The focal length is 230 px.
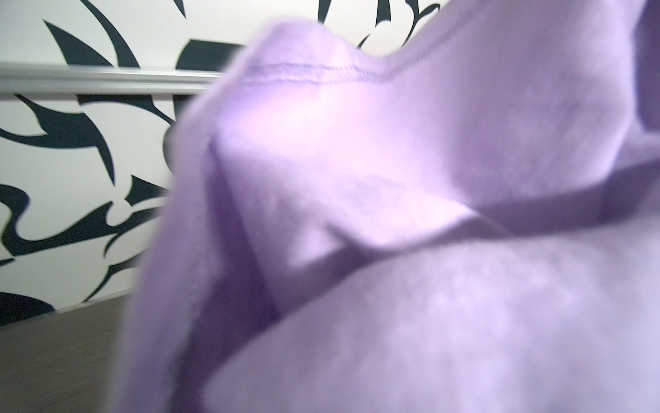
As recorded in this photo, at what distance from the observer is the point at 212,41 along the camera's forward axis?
1.306 feet

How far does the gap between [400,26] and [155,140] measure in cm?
58.2

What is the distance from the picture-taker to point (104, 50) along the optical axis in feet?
1.121

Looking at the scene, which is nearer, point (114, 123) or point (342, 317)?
point (342, 317)

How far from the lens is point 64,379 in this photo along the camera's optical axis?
1.229 ft

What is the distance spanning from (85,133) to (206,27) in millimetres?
258

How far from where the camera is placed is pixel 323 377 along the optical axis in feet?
0.205

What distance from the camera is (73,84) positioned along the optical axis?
327 millimetres

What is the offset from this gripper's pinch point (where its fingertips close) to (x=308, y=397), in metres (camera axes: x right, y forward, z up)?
(-0.007, -0.036, 0.004)

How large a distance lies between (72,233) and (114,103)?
25.1cm

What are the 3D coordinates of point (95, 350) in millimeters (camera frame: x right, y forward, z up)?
(-432, 410, -254)

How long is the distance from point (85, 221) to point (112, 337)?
20.9cm

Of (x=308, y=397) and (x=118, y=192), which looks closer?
(x=308, y=397)

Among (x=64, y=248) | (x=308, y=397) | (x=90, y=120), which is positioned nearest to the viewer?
(x=308, y=397)

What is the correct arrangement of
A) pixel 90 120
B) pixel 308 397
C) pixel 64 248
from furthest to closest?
pixel 64 248 → pixel 90 120 → pixel 308 397

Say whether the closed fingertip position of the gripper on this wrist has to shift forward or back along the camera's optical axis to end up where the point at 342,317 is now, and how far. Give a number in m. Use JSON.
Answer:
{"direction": "back", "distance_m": 0.022}

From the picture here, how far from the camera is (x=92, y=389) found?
370 millimetres

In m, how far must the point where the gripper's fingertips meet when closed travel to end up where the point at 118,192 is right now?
0.548

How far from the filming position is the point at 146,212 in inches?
18.92

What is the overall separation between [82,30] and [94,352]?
19.17 inches

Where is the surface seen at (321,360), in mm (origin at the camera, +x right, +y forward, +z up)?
(-5, 65, -43)

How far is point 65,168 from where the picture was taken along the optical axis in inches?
15.17

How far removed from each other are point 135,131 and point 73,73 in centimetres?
10.1

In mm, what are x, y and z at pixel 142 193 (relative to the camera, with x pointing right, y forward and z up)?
(-393, 460, 8)

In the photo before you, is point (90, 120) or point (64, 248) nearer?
point (90, 120)

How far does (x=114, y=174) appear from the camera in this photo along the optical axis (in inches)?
16.67

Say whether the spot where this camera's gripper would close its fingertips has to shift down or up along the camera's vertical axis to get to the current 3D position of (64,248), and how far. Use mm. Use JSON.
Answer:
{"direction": "down", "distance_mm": 39}
